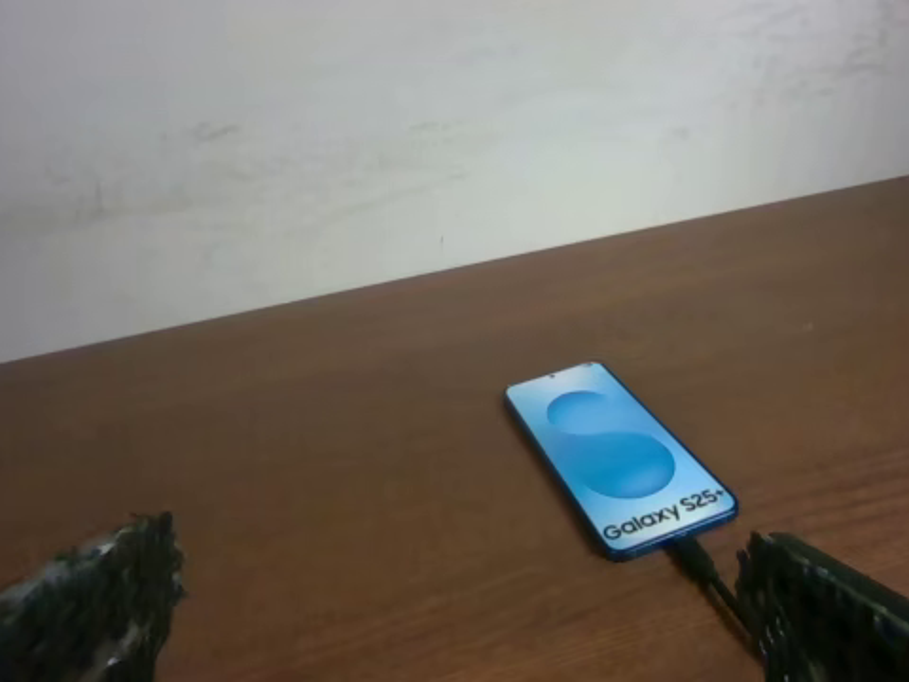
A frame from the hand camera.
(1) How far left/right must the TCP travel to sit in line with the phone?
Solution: right by 3.7 inches
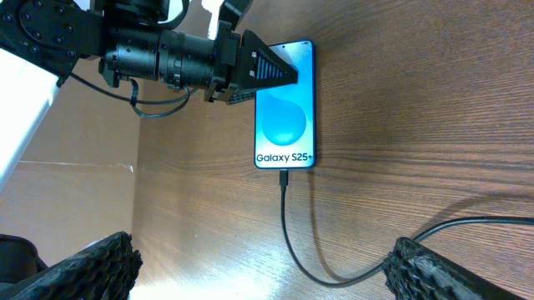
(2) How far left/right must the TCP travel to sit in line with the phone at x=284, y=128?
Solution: right by 0.9 inches
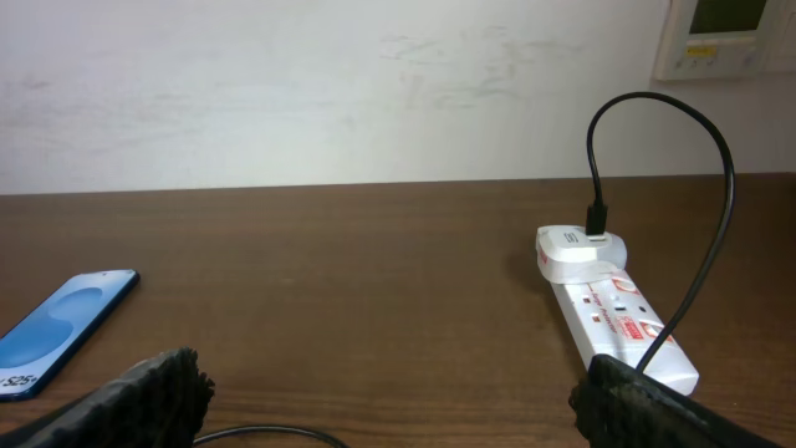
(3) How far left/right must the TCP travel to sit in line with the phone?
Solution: left by 12.0 inches
